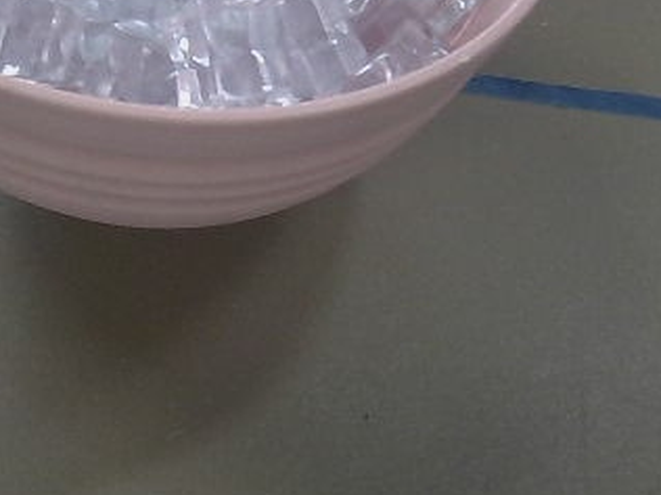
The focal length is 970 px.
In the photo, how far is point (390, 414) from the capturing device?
0.27 meters

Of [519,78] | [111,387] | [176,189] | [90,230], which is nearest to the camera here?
[176,189]

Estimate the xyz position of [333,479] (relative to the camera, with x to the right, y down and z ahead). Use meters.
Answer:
(0.001, 0.062, 0.257)

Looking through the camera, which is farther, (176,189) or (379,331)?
(379,331)

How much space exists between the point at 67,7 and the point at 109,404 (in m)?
0.10

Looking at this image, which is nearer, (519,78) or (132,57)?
(132,57)

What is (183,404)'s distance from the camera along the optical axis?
0.847ft

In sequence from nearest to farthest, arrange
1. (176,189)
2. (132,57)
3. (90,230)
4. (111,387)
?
1. (176,189)
2. (132,57)
3. (111,387)
4. (90,230)

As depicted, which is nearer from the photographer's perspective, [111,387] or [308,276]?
[111,387]

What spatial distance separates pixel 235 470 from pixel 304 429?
0.91 inches

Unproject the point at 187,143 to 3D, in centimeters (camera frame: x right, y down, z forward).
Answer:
(-2.9, -2.1, 19.4)

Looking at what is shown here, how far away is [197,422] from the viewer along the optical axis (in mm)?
256

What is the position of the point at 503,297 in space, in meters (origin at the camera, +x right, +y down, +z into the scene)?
(0.052, 0.016, 0.304)

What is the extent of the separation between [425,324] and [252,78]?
0.10 m

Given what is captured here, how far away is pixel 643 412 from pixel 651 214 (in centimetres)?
7.6

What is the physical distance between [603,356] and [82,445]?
6.17 inches

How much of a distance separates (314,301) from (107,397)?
6.8cm

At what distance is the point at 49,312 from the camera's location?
26.4cm

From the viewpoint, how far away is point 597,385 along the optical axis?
29.4cm

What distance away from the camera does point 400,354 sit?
0.930 ft

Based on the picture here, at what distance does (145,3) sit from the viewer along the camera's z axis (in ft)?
0.80

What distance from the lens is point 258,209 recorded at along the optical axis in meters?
0.24

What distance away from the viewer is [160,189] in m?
0.21
